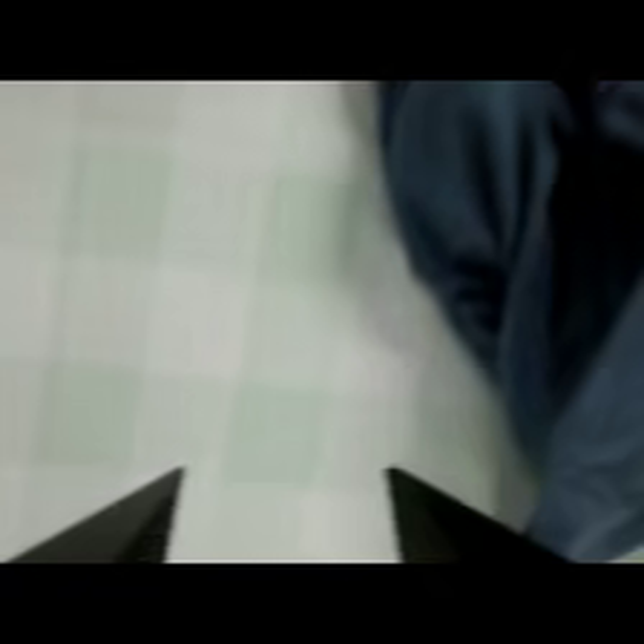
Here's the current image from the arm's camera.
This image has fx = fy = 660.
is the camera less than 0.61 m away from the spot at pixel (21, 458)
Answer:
yep
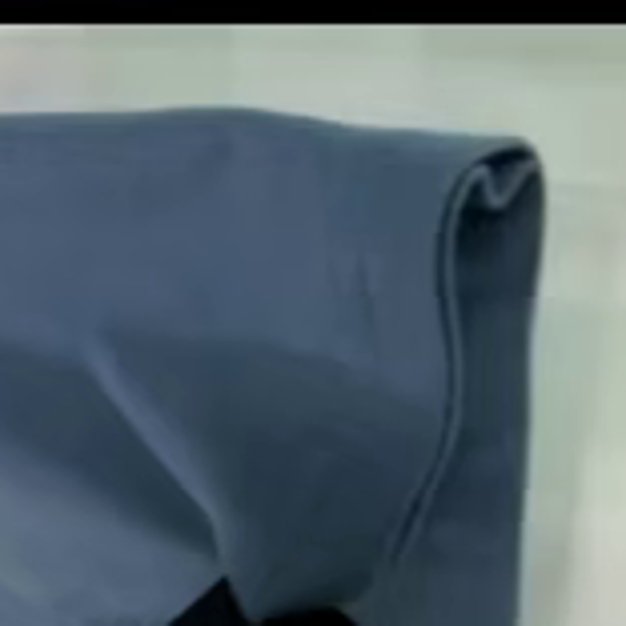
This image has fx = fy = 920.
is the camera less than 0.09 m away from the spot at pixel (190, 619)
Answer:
nope
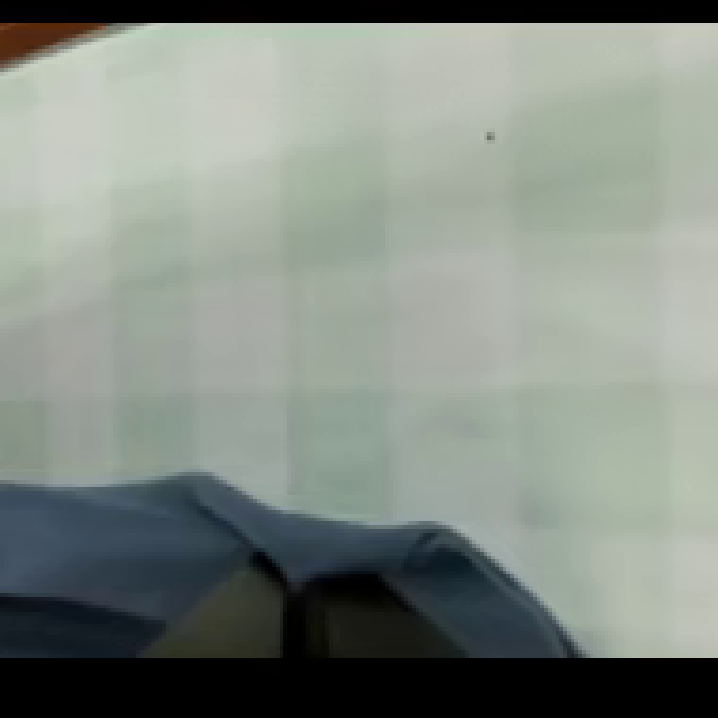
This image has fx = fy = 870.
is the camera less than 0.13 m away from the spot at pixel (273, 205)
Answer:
nope
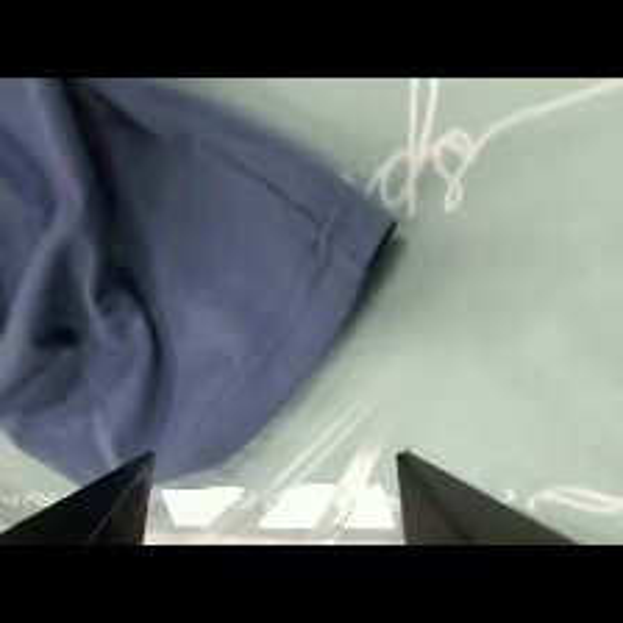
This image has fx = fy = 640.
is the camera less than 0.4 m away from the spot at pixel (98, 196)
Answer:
yep
